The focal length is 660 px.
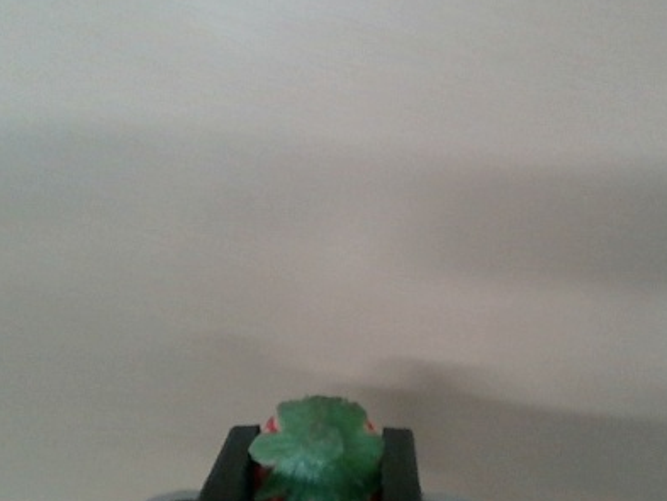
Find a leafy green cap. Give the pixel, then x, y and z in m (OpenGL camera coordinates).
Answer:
(319, 495), at (-0.003, -0.049, -0.134)

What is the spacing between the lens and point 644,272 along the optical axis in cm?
17.0

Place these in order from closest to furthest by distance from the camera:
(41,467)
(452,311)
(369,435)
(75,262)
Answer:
(369,435)
(452,311)
(75,262)
(41,467)

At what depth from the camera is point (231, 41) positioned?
0.186 metres

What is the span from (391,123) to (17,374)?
15.7 centimetres

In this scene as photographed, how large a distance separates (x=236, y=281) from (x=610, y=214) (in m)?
0.109

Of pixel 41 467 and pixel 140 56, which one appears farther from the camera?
pixel 41 467

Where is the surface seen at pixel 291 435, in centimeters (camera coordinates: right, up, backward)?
(-0.9, -3.9, -14.0)

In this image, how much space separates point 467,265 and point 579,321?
0.034 metres

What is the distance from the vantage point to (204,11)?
186 millimetres

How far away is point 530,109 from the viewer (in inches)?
6.63

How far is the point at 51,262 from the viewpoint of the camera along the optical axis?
0.220 meters

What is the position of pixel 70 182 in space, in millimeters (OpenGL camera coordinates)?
(-83, 22, -211)

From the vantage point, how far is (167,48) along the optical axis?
0.192m

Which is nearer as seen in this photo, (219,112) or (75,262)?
(219,112)

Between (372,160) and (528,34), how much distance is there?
5.3 cm

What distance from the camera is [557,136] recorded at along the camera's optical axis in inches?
6.62

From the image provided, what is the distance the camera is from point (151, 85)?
0.196 meters
